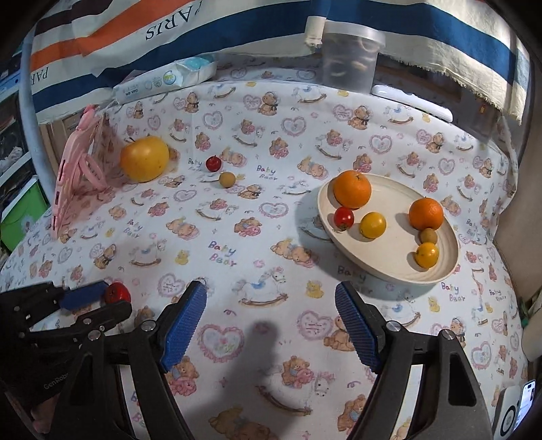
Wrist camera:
(1) I want to know how far the point at (x=222, y=332) is from the camera.
Solution: 14.5 cm
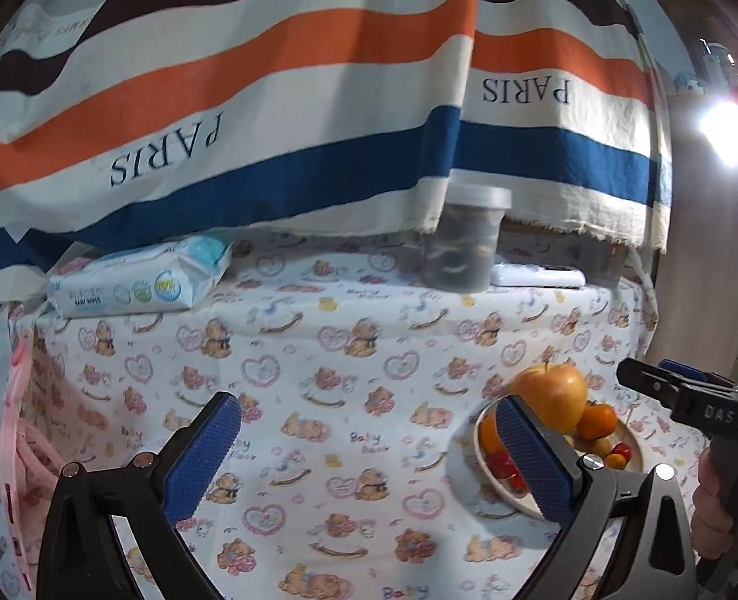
(2) I want to know how far the point at (x=269, y=147) is from the camera.
Solution: 22.9 cm
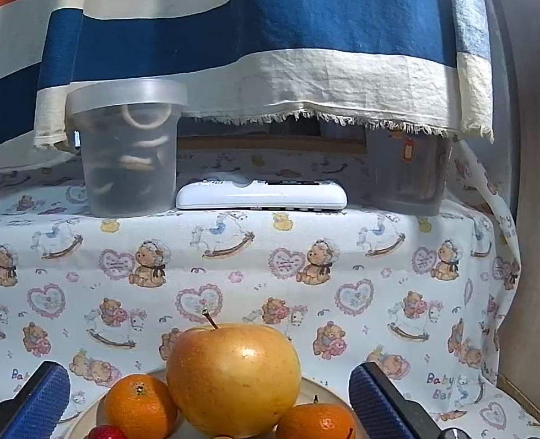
(3) I want to know how far the point at (x=387, y=263) is from the camera.
Solution: 28.1 cm
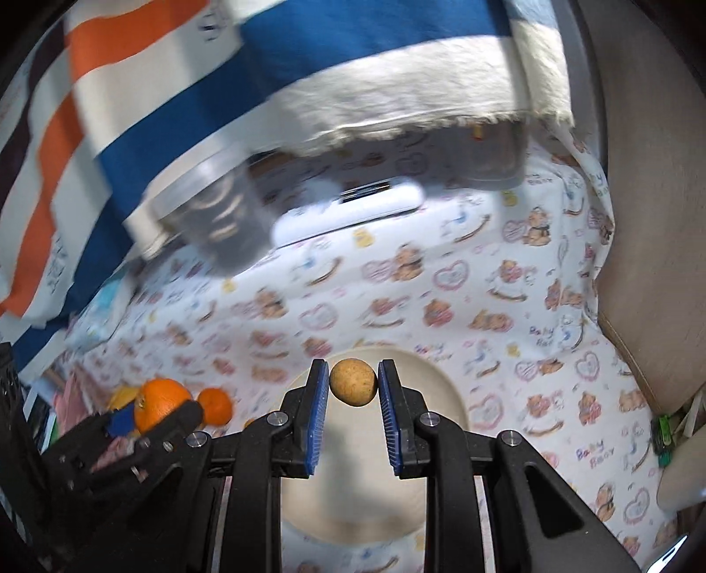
(4) I want to know how far the point at (x=360, y=163) is from the camera.
Solution: 29.0 cm
